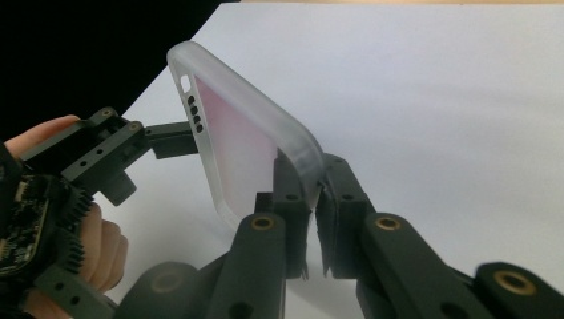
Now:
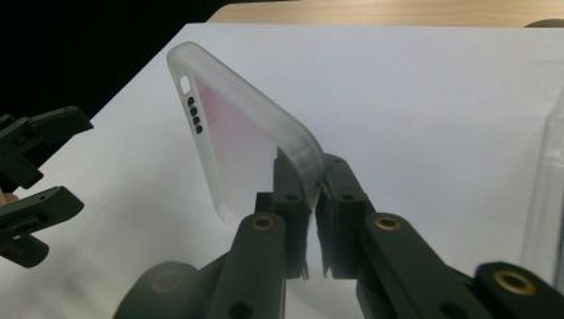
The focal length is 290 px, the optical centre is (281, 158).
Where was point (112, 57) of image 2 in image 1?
[143, 38]
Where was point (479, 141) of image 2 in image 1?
out of view
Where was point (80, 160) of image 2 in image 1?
hidden
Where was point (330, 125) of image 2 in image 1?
[400, 126]
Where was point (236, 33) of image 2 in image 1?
[279, 14]
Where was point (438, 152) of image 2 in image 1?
[544, 166]
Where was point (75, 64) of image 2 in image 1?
[107, 47]
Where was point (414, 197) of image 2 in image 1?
[514, 221]
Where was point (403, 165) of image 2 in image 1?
[497, 180]
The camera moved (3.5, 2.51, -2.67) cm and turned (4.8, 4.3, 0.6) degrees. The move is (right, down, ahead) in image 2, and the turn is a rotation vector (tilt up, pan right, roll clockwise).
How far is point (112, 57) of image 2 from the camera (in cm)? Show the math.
In image 1: (143, 38)
Lens distortion: small
Without the rotation = (143, 38) rotated by (-4.8, -4.3, -0.6) degrees = (119, 63)
Shift in x = 119 - 112 = 7 px, too small to triangulate
Estimated depth ~ 76.6 cm
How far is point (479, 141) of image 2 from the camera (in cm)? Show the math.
In image 1: out of view, so can't triangulate
Estimated depth ~ 22.1 cm
